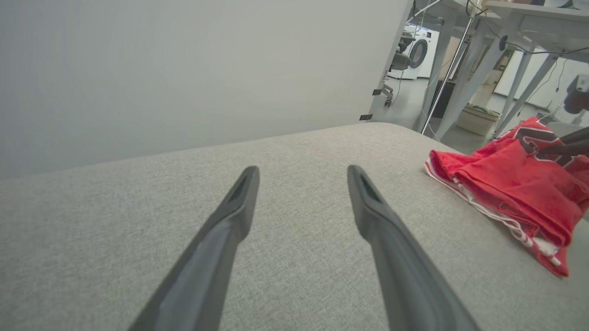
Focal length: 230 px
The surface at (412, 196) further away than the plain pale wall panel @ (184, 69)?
No.
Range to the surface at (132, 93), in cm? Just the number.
42.2
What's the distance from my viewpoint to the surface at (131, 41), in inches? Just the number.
15.1
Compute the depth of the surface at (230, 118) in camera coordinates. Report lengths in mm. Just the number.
550
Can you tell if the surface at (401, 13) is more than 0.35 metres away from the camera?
Yes.
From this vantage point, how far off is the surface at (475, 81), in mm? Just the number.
1014
